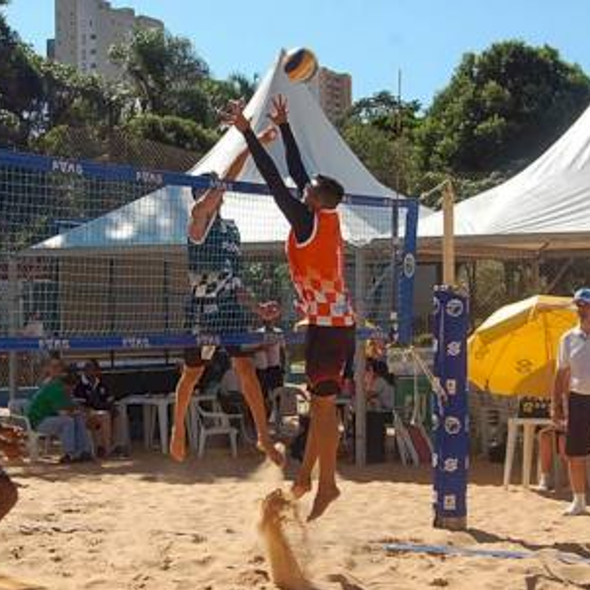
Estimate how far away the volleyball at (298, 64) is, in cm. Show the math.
Opposite edges: (283, 64), (318, 64)
Physical size: about 21.4 cm
Size in pixels = 318 - 283 = 35 px
Focal length: about 1200 px
Depth = focal length * physical size / size in pixels = 1200 * 21.4 / 35 = 733.7 cm
